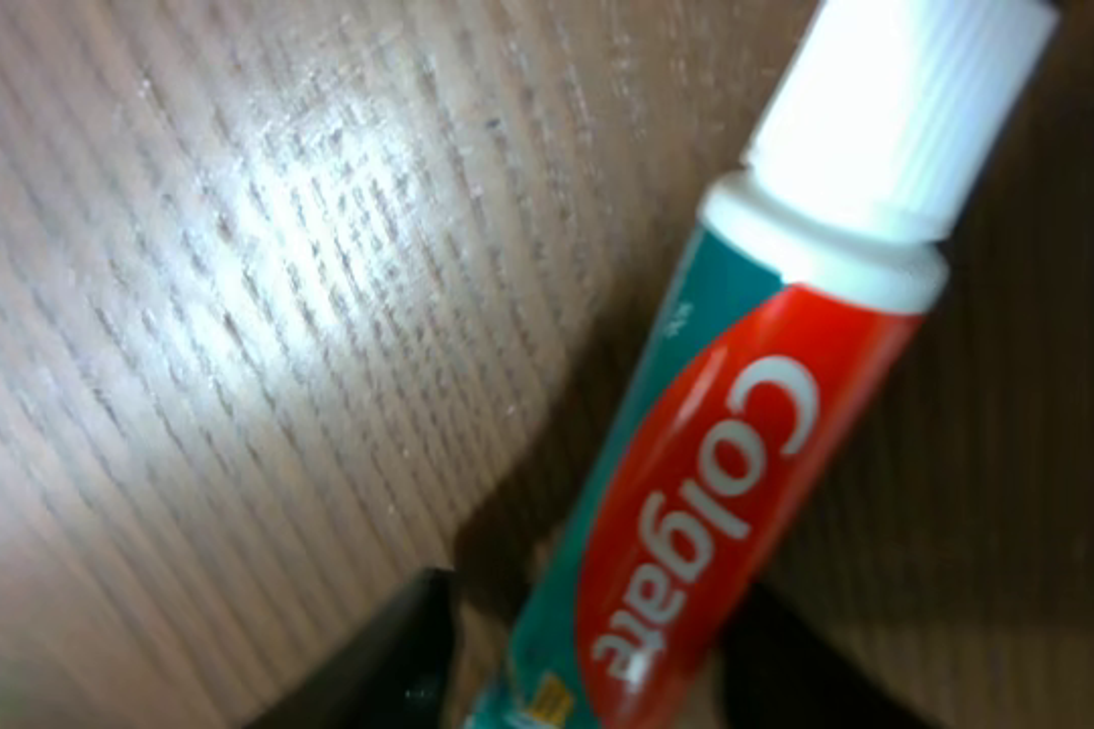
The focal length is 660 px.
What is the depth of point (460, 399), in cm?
8.8
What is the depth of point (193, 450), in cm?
9.7
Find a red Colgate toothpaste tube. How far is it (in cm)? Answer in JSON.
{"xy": [811, 276], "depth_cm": 5.3}
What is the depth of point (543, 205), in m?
0.076
